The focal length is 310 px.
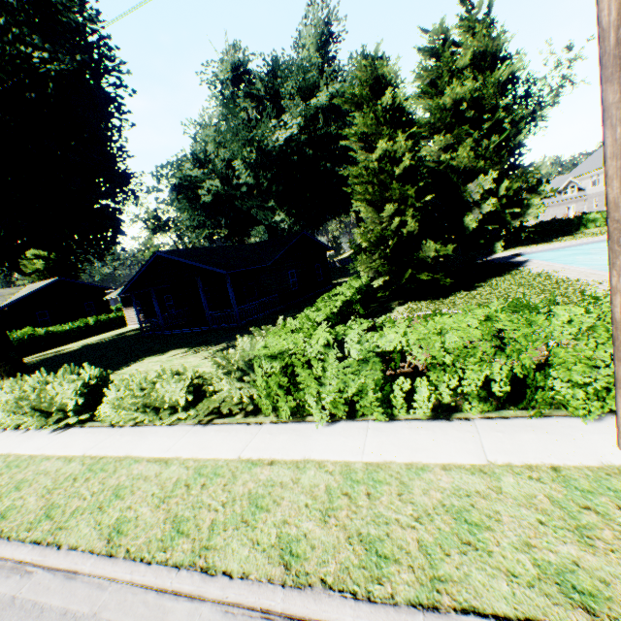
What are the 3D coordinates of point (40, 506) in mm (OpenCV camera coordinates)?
(-4644, 3360, 5336)

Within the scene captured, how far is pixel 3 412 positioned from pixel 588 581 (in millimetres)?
13929

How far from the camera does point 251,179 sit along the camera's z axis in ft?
103

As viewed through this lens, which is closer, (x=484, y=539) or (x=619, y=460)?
(x=484, y=539)

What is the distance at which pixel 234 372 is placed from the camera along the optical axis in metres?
7.59

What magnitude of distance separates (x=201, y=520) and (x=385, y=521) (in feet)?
8.19

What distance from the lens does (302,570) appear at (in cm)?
330

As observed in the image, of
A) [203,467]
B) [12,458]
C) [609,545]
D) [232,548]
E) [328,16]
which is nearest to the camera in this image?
[609,545]

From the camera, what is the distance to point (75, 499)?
5324 mm

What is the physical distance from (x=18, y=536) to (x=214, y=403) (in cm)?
363

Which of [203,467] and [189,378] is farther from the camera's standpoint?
[189,378]

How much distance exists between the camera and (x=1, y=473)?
266 inches

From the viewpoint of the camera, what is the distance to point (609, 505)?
10.9ft

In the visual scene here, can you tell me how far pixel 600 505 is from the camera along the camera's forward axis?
334 centimetres

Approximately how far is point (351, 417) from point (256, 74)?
35586 mm

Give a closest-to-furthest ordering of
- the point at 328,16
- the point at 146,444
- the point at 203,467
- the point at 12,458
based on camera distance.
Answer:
the point at 203,467, the point at 146,444, the point at 12,458, the point at 328,16

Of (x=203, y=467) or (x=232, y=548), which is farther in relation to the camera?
(x=203, y=467)

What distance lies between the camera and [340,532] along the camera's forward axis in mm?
3654

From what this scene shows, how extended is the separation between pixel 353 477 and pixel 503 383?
2761 mm

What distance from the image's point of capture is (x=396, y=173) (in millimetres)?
14508

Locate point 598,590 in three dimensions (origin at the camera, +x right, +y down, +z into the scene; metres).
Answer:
(2.42, 2.35, 2.61)

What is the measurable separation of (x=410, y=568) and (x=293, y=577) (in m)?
1.21

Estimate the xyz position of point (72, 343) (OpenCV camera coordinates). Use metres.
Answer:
(-23.23, 3.17, 30.28)
